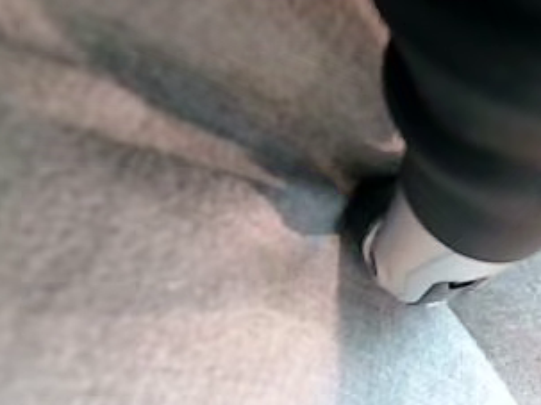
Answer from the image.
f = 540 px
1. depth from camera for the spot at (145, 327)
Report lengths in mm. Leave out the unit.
90
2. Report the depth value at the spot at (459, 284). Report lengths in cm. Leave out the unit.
8.6
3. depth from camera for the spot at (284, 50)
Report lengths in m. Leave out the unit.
0.092
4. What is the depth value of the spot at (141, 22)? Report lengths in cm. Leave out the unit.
9.2
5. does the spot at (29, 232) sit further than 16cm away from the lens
No.
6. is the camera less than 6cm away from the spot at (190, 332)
No.
